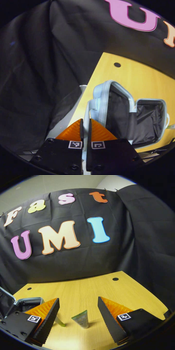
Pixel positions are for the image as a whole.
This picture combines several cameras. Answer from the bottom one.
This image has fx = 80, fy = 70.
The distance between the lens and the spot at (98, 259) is 28.7 inches.
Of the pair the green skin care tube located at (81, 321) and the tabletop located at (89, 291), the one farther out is the tabletop.
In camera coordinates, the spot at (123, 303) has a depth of 13.9 inches.
